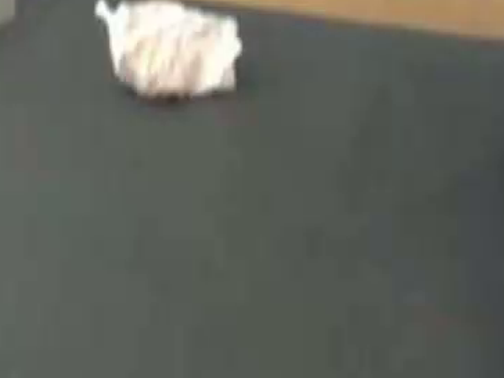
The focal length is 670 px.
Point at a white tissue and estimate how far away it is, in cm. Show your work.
Location: (172, 51)
Edges: (110, 47), (241, 47)
Apparent size = 241 - 110 = 131 px
Real size ≈ 8.9 cm
Depth = focal length × real size / apparent size = 670 × 8.9 / 131 = 45.5 cm
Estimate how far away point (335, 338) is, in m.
0.31
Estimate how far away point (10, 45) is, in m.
0.52
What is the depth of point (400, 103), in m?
0.46
